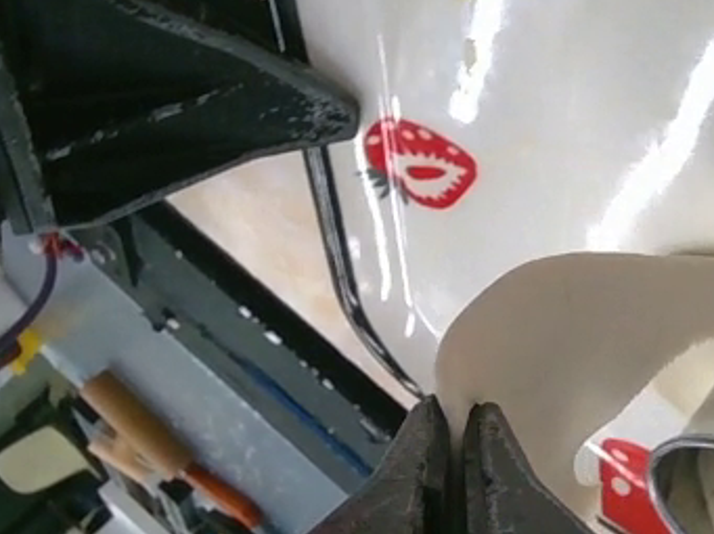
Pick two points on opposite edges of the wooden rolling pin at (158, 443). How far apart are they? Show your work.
Physical size ≈ 17.7 cm
Endpoints: (90, 380), (248, 527)
Apparent size = √((248 - 90)² + (527 - 380)²) = 216 px
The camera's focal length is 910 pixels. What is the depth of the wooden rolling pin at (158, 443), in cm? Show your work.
Distance from the camera = focal length · physical size / apparent size = 910 · 17.7 / 216 = 74.6 cm
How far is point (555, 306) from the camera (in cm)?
15.7
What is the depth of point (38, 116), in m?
0.192
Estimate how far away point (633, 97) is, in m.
0.179
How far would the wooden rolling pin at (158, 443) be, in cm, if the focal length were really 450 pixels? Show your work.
Distance from the camera = focal length · physical size / apparent size = 450 · 17.7 / 216 = 36.9 cm
